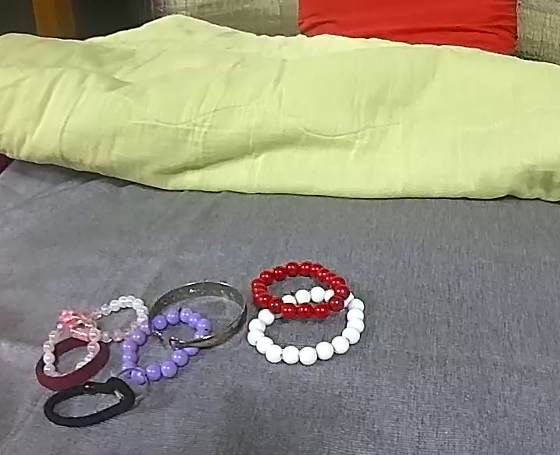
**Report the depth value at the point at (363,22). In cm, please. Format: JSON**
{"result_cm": 82.2}

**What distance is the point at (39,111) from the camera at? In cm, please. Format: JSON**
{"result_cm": 46.4}

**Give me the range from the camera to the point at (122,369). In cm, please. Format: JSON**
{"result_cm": 25.6}

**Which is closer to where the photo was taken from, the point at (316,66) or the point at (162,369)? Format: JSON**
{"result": "point at (162,369)"}

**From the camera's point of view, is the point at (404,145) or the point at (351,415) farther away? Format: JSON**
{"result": "point at (404,145)"}

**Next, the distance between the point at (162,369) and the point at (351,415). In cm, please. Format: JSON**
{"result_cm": 10.7}

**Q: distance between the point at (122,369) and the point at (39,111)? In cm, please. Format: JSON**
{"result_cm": 34.1}

